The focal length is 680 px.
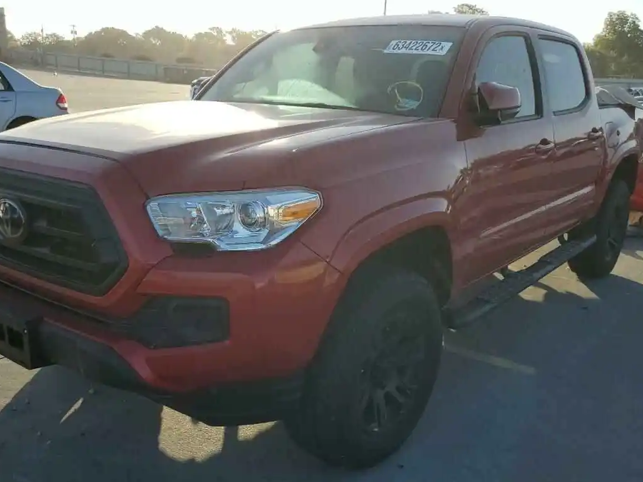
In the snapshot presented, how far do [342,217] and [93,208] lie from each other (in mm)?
840

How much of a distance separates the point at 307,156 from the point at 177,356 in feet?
2.73

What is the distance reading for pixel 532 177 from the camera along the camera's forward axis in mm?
3797

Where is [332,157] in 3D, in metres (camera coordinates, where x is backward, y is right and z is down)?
(-2.50, 0.04, -0.30)

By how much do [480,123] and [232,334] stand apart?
172 centimetres

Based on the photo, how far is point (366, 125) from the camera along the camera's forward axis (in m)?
2.90

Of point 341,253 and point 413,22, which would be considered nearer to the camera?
point 341,253

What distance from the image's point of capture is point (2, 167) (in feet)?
8.39

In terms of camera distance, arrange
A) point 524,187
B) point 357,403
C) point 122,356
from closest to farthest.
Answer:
point 122,356
point 357,403
point 524,187

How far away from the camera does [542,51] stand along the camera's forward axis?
428 cm

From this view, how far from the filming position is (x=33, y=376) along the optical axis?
353 centimetres

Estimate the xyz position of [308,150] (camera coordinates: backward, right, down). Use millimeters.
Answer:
(-2459, -48, -323)

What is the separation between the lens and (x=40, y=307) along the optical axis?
8.19 ft

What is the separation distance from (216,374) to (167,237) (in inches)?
18.7

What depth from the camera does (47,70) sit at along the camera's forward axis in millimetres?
53634

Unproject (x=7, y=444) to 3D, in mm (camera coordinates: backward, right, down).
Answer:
(-2894, -1364, 882)

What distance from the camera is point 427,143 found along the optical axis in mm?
2922

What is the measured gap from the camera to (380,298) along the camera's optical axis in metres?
2.61

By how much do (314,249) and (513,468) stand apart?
1.46 metres

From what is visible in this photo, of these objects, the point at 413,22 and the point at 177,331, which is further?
the point at 413,22

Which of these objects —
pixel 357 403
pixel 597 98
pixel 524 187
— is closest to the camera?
pixel 357 403

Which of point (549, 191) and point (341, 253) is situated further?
point (549, 191)

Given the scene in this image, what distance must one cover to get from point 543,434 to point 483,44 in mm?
1963
